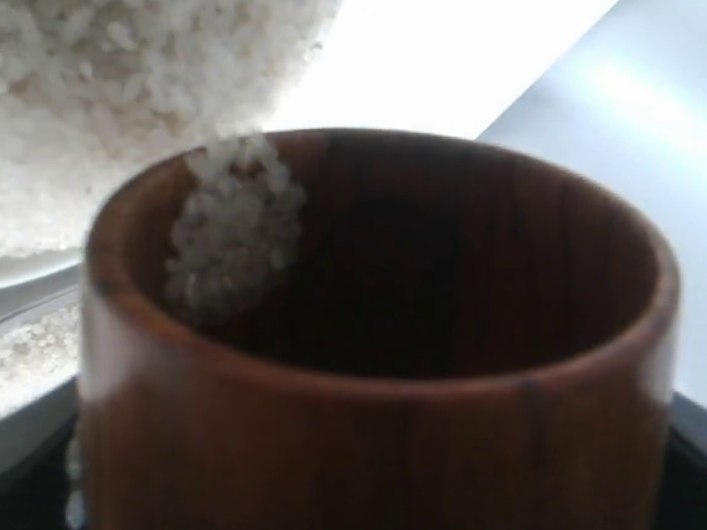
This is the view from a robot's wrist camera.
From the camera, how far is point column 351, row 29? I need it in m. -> 0.265 metres
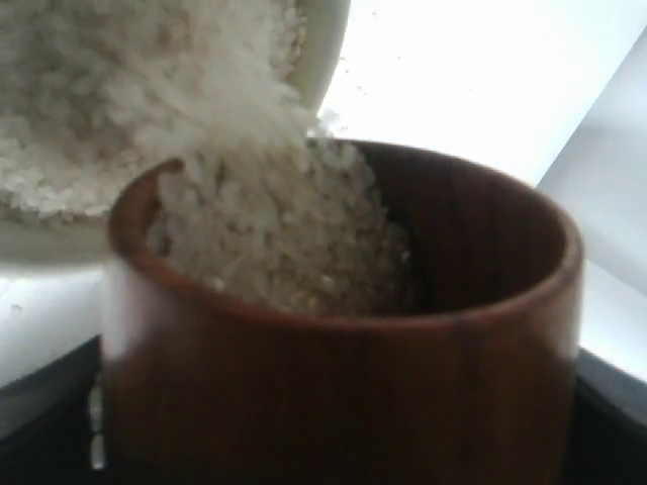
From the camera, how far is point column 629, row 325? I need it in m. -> 0.425 metres
